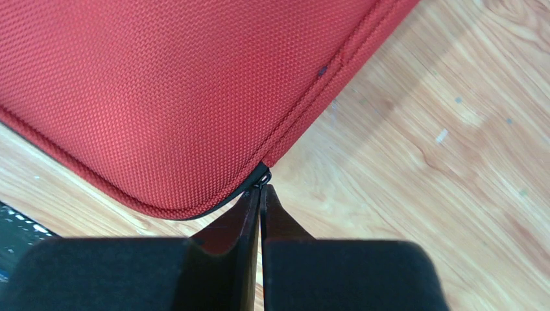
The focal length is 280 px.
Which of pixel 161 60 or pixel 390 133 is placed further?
pixel 390 133

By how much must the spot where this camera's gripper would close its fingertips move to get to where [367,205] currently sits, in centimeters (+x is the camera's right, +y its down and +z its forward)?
(8.6, 2.4, 8.5)

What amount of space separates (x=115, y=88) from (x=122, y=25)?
27 millimetres

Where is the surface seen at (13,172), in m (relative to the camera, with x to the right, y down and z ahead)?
(-0.210, 0.015, 0.224)

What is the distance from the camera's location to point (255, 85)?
12.1cm

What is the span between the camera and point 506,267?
0.831 feet

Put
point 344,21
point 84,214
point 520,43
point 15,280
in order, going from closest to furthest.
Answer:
point 15,280, point 344,21, point 520,43, point 84,214

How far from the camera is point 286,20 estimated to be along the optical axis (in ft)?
0.377

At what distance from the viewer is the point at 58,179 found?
0.741 ft

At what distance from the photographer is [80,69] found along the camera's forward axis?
0.399ft

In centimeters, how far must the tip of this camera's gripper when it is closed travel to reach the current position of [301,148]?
8.0

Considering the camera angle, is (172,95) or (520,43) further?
(520,43)

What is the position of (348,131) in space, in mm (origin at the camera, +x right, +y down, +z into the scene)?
(59, -18, 216)

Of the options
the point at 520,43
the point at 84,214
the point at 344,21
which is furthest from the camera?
the point at 84,214

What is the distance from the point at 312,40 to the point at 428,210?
192 mm

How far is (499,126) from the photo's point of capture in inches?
8.49

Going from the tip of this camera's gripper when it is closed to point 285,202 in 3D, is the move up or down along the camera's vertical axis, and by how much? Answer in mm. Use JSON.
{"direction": "down", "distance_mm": 21}

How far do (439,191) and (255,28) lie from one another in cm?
20.4

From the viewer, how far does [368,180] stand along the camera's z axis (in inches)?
8.97

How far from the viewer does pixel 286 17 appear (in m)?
0.115

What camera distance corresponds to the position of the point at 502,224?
240 millimetres

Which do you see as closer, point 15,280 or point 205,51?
point 15,280

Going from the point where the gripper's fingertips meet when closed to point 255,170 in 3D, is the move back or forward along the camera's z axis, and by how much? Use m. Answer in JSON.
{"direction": "back", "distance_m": 0.019}

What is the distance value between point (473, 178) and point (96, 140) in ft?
0.878

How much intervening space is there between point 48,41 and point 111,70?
30 mm

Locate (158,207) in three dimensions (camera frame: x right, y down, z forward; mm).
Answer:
(-56, 26, 136)

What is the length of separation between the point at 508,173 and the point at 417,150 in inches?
3.20
